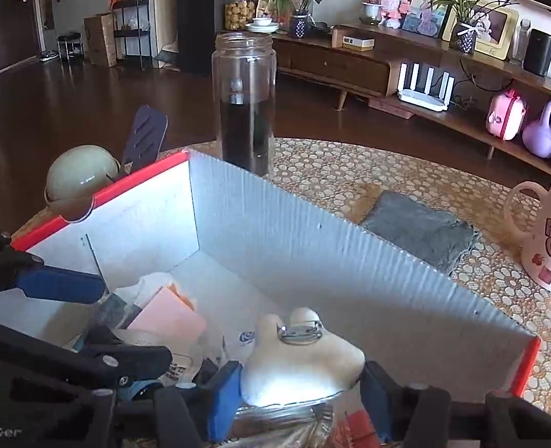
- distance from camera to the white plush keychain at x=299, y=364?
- 129 mm.
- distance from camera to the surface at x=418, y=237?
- 357 mm.
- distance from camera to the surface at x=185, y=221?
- 323 mm.
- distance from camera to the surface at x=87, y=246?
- 252 mm.
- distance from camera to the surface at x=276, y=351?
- 134 mm.
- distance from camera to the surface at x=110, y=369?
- 134 mm.
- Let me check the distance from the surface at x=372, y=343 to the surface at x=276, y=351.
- 127 mm.
